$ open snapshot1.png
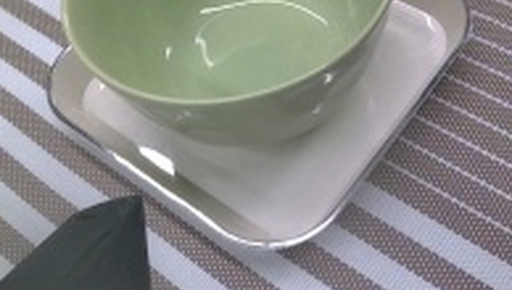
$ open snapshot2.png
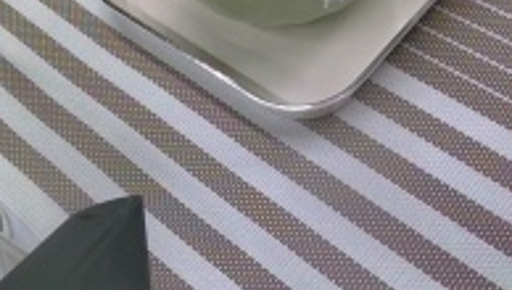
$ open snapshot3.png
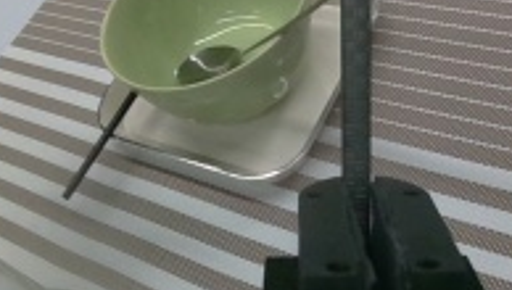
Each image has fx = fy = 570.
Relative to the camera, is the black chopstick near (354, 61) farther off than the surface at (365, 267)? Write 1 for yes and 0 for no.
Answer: 1
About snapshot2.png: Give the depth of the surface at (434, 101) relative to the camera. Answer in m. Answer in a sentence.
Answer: Measured from the camera, the surface at (434, 101) is 0.233 m away.
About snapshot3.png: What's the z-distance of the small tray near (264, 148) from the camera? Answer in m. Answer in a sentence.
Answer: In camera coordinates, the small tray near (264, 148) has a depth of 0.332 m.
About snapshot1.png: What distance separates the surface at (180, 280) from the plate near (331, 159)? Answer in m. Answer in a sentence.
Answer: The real-world distance between the surface at (180, 280) and the plate near (331, 159) is approximately 0.078 m.
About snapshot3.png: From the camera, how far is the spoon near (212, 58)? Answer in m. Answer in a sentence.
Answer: The depth of the spoon near (212, 58) is 0.352 m.
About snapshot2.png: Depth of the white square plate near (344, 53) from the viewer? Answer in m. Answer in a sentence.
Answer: The distance from the camera to the white square plate near (344, 53) is 0.251 m.
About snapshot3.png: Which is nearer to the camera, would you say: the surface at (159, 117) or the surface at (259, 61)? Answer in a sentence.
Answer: The surface at (159, 117) and the surface at (259, 61) differ in depth, and the closer of them is the surface at (259, 61).
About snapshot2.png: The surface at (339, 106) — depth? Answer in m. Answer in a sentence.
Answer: The surface at (339, 106) sits 0.236 m from the camera.
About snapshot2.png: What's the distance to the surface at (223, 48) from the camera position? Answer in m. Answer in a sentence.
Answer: Measured from the camera, the surface at (223, 48) is 0.267 m away.
